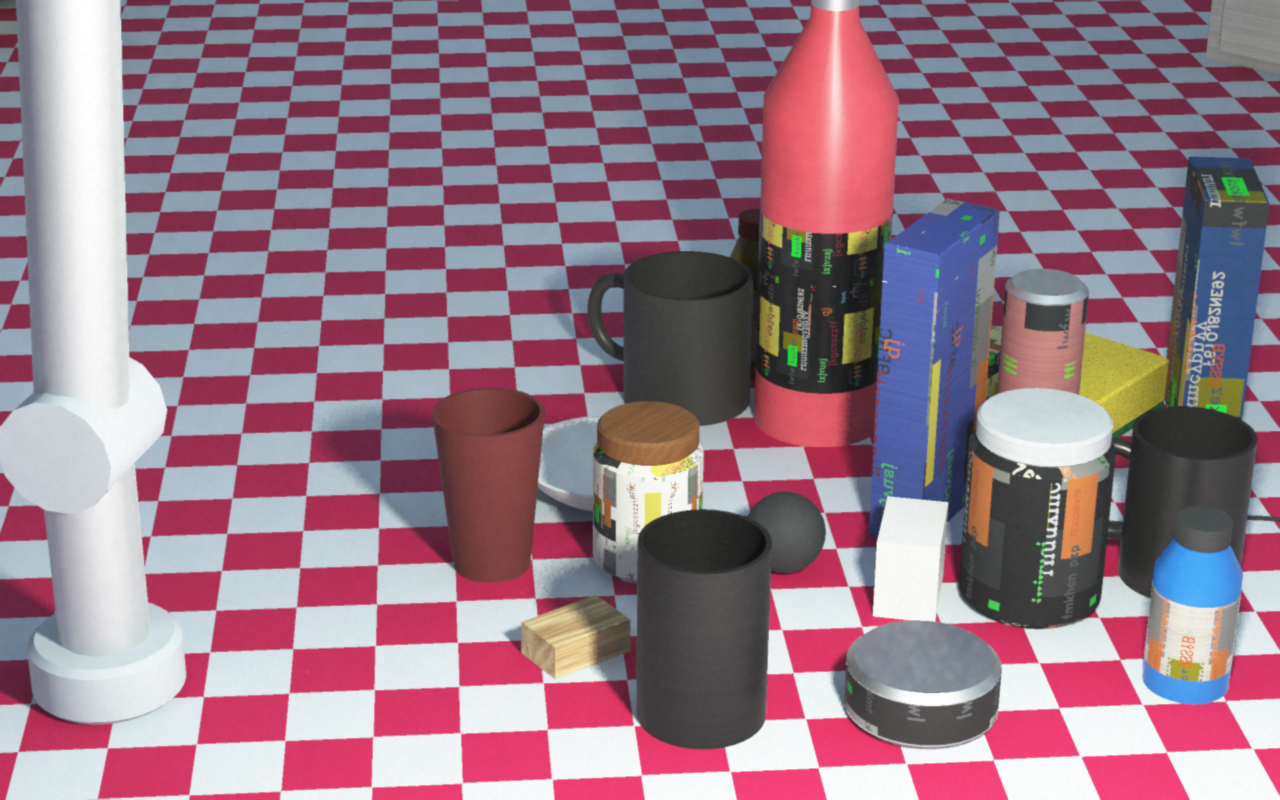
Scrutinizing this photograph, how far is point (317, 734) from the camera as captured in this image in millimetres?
1307

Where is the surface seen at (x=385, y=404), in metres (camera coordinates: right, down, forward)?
(-0.178, 0.003, 1.681)

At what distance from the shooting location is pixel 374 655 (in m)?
1.381

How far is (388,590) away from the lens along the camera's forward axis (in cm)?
144.8

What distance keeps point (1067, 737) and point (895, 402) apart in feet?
0.830

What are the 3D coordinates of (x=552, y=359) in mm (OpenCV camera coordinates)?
(-64, -30, 1751)

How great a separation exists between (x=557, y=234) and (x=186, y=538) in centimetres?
56.3

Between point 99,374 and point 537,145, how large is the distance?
0.971 m

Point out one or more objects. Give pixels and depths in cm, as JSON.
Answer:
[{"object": "jar", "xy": [641, 477], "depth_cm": 141.9}, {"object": "cup", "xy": [490, 478], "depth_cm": 141.8}]

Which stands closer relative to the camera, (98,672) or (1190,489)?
(98,672)

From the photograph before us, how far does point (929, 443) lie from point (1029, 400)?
82mm

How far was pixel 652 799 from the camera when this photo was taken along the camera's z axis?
1.254 m

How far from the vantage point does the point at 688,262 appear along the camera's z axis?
169.3 cm

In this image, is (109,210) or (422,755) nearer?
(109,210)

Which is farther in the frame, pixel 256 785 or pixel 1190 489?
pixel 1190 489

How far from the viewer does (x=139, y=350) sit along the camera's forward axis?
1761 mm

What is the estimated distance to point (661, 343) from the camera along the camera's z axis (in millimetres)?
1630

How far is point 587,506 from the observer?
1.513 meters
